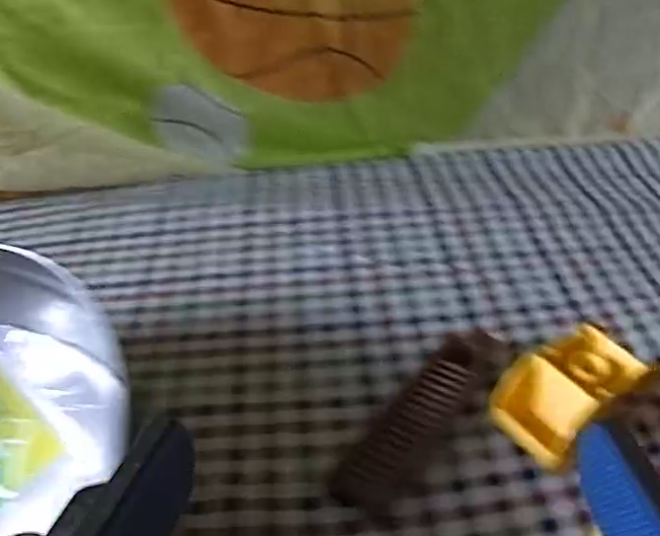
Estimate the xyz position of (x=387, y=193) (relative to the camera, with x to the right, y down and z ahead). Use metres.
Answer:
(0.037, -0.048, 0.384)

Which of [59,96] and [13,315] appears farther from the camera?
[59,96]

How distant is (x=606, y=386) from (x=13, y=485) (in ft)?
0.687

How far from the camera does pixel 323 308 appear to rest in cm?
29.8

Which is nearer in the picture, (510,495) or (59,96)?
(510,495)

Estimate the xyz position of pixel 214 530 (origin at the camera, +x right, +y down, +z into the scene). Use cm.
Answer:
(-4.2, 9.2, 19.7)

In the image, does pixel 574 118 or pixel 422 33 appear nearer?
pixel 422 33

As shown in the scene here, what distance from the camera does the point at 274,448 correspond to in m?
0.228

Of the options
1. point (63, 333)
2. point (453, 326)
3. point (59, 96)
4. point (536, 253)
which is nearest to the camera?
point (63, 333)

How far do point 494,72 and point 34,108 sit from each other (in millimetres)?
317

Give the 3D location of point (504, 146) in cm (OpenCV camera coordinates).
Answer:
(13.1, -9.2, 43.6)

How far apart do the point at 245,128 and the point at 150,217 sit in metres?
0.089

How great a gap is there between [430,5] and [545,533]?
30.9 centimetres

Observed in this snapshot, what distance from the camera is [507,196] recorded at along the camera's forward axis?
1.239ft

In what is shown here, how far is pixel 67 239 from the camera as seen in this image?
1.174 ft

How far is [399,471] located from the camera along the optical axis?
0.661ft

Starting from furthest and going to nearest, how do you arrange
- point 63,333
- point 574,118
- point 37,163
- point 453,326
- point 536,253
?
point 574,118 → point 37,163 → point 536,253 → point 453,326 → point 63,333

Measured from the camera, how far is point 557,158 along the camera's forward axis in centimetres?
42.6

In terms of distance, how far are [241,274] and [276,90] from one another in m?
0.131

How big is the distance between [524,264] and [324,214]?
12.3 cm

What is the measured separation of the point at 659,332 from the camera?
0.870 ft

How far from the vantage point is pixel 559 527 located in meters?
0.189

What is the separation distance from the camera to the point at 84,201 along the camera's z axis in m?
0.392
